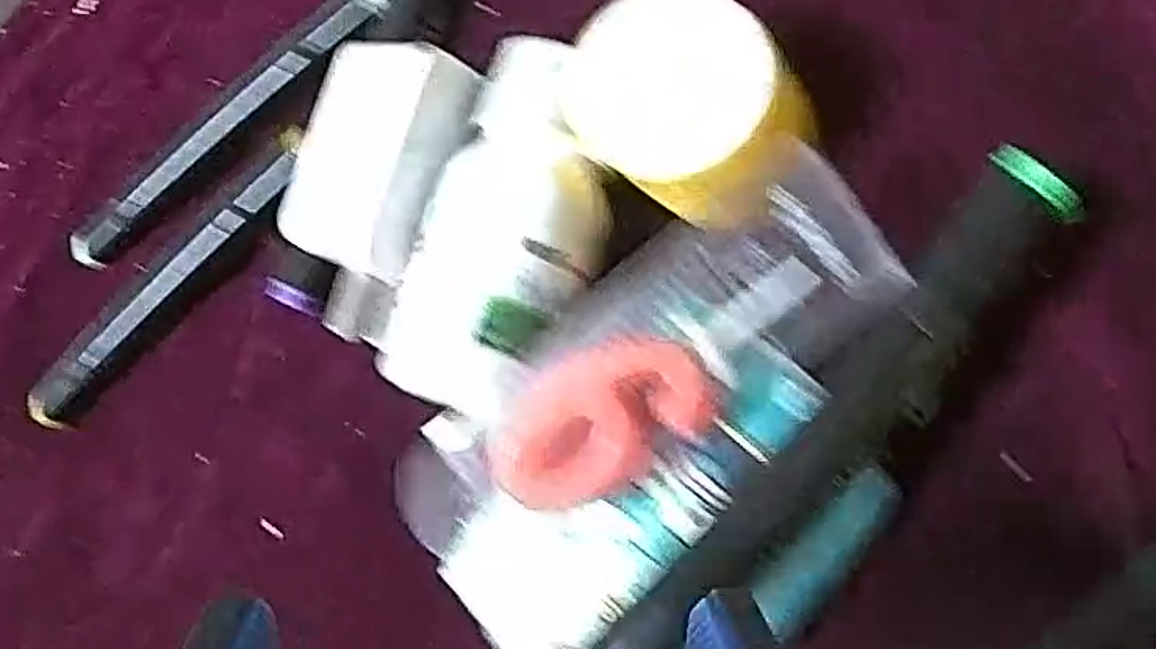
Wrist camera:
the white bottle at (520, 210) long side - 0.06 m
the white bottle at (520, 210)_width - 0.04 m
